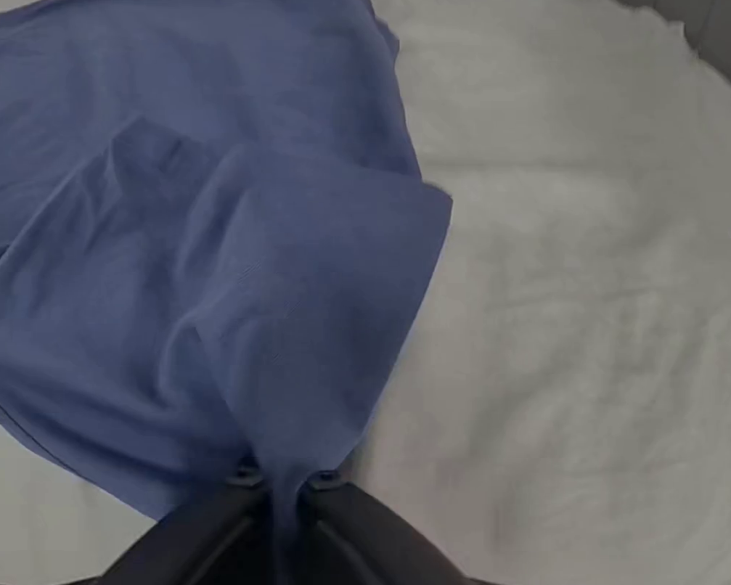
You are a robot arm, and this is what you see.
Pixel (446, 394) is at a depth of 5.8in.
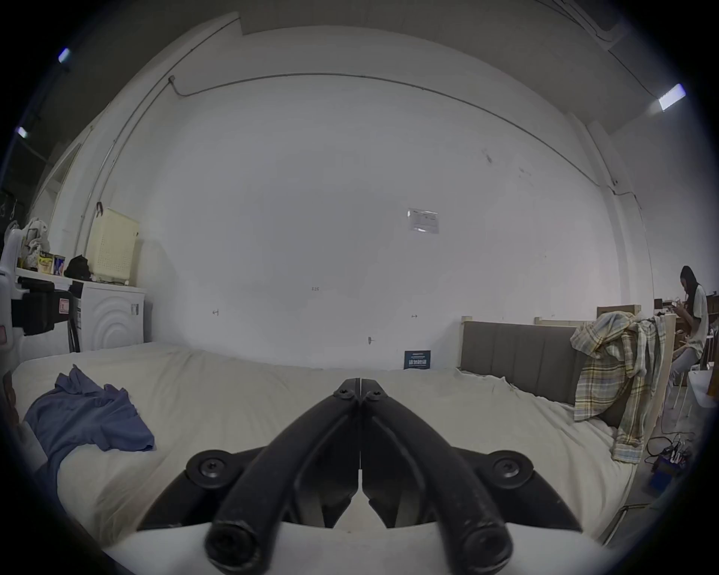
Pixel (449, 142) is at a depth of 57.7in.
